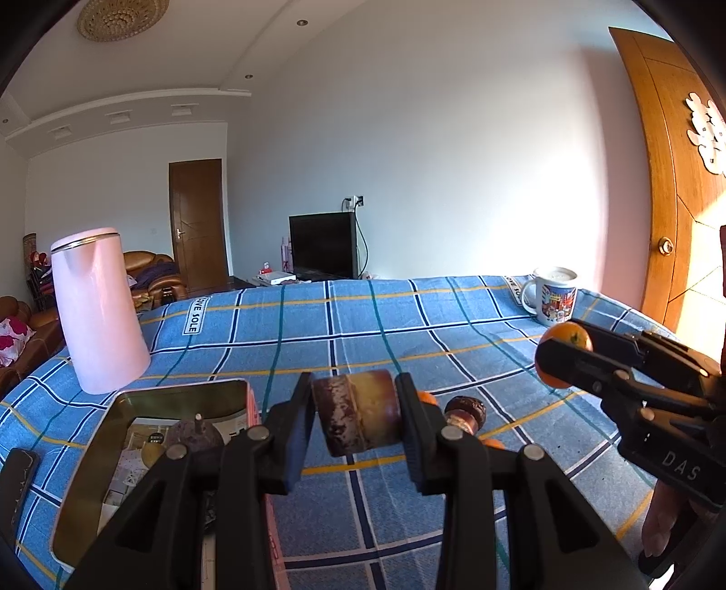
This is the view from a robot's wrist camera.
I'm curious how wide the mottled brown-yellow fruit at (358, 415) is. Round it. Answer: 3 cm
Say the depth of the mottled brown-yellow fruit at (358, 415). Round it. Answer: 9 cm
